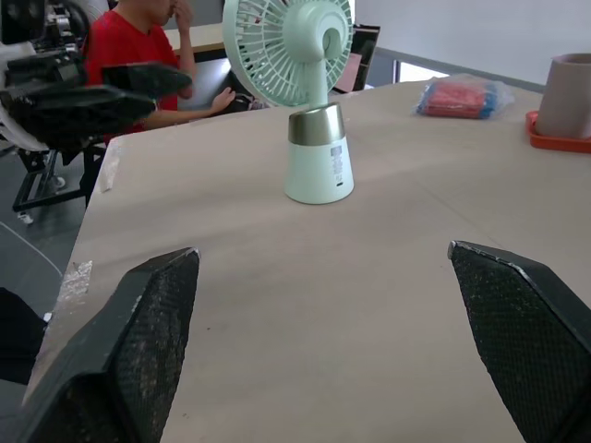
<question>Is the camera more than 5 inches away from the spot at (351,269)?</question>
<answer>yes</answer>
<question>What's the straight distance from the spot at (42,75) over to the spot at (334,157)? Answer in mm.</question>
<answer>258 millimeters</answer>
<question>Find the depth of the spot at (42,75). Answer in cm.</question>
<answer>23.4 centimeters</answer>
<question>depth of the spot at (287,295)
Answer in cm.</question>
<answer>29.1 centimeters</answer>
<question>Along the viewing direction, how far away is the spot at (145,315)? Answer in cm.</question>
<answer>6.6 centimeters</answer>
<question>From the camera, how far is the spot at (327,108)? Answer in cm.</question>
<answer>37.0 centimeters</answer>
